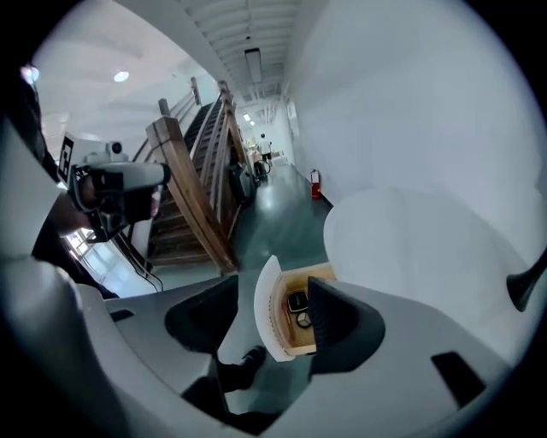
(1) Given 170 cm, is the wooden staircase at (192, 188) nearer the camera than that?
Solution: yes
(2) Need the closer of the spot at (297, 210) and the makeup at (297, 302) to the camera.
Solution: makeup at (297, 302)
(3) How far is it from the wooden staircase at (192, 188) over to the makeup at (297, 302) (centimetres)? Digits only.
Solution: 82.5
(4) Range to the spot at (337, 223) (centimetres)? Digits only.
Solution: 31.4
(5) Please estimate how far the spot at (338, 188) lies from the spot at (159, 173). In centimetres, please. Digits only.
Solution: 152.0
(6) Please tell me the depth of the spot at (226, 203) as seen from the camera. In centimetres, please. Digits only.
Solution: 164.7
